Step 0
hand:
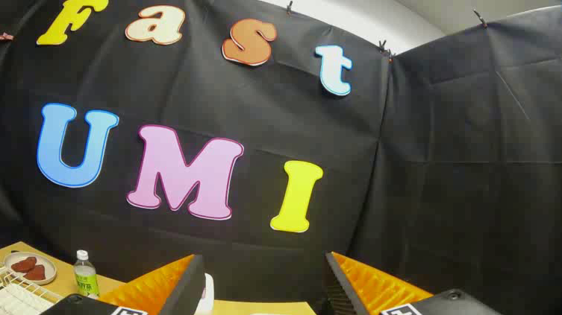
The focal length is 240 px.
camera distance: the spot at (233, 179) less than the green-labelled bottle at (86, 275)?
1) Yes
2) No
2

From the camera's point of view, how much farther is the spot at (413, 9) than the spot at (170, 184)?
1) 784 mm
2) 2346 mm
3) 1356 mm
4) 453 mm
1

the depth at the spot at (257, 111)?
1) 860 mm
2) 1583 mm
1

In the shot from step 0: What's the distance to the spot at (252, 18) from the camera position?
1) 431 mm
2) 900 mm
2

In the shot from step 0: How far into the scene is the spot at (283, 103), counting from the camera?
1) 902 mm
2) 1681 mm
1

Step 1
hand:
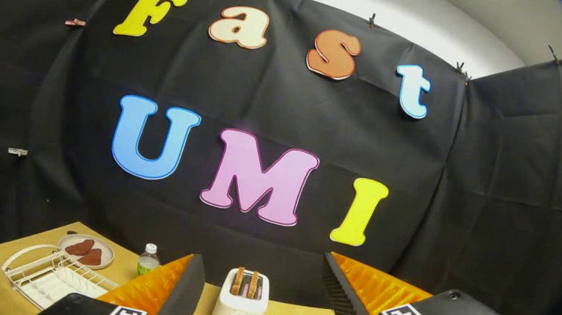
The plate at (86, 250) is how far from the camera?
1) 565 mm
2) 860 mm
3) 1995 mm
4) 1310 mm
1

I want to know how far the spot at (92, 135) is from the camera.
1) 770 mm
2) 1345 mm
1

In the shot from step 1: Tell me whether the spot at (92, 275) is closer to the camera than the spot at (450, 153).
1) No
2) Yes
2

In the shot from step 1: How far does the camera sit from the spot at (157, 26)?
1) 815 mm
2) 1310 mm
1

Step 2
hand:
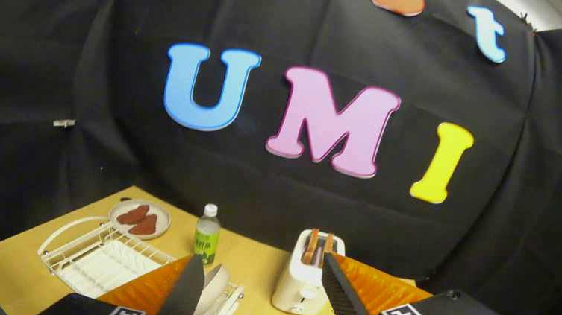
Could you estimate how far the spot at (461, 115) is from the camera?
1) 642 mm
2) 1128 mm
1

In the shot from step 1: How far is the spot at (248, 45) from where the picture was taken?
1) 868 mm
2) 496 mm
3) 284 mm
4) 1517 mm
1

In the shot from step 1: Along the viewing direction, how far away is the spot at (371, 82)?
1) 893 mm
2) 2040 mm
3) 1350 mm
1

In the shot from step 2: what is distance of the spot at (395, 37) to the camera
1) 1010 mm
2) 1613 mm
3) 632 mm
3

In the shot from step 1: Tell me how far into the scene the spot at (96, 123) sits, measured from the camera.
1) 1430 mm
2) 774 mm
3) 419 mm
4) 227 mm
2

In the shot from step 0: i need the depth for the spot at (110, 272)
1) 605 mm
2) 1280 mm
1

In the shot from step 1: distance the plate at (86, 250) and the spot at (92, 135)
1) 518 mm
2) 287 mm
1

